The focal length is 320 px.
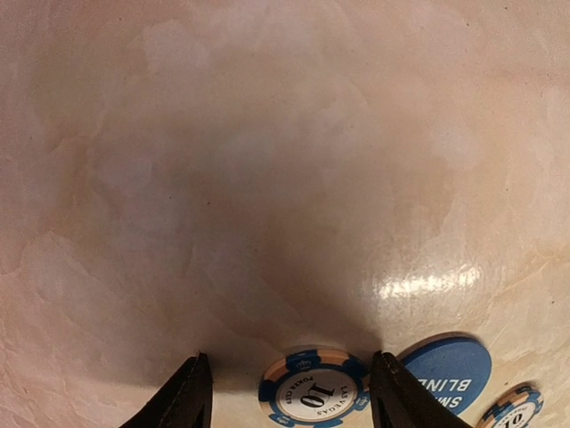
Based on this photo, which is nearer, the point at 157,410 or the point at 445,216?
the point at 157,410

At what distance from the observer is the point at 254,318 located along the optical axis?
0.09 m

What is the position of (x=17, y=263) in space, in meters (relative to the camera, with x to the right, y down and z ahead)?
(-0.100, 0.018, 0.086)

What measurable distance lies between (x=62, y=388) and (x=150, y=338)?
67mm

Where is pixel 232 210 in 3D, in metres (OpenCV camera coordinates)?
(-0.014, -0.001, 0.082)

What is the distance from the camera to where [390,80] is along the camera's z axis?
7.4cm

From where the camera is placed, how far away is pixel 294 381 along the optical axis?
0.09 meters

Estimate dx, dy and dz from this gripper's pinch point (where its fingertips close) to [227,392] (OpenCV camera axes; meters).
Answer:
(-0.022, 0.012, 0.004)

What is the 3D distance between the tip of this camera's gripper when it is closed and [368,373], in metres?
0.03

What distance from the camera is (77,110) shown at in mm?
74

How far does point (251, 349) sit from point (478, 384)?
0.304 ft

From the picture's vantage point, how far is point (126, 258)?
0.279 feet

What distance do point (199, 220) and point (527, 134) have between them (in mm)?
103

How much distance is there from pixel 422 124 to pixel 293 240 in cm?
4.7

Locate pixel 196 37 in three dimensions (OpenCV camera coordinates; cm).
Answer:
(-2.3, -4.6, 7.0)

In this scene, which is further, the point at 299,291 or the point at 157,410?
the point at 299,291

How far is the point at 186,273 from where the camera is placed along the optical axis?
8.6 centimetres

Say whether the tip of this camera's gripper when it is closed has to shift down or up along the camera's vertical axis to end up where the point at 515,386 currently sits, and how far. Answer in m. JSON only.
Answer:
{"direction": "down", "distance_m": 0.029}

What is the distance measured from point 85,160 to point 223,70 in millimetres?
47

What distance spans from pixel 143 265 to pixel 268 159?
48 millimetres

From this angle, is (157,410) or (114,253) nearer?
(157,410)

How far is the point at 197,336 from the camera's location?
0.302 feet

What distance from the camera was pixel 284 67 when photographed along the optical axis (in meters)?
0.07

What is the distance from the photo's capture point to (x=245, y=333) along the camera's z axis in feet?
0.30

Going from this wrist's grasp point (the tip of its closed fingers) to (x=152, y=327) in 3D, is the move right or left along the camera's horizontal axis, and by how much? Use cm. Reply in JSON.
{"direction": "left", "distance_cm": 4.4}
